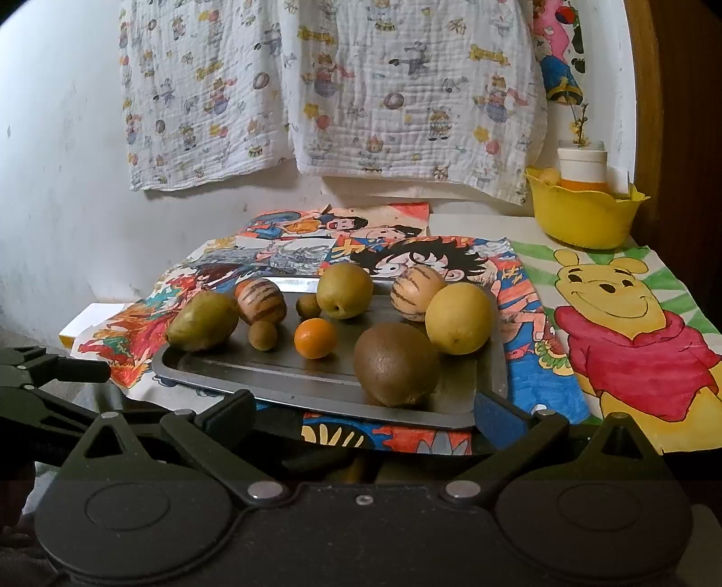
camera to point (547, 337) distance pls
That's 249 mm.
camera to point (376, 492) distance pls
That's 56 mm.
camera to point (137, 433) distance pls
That's 70 mm.
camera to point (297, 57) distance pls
That's 461 mm.
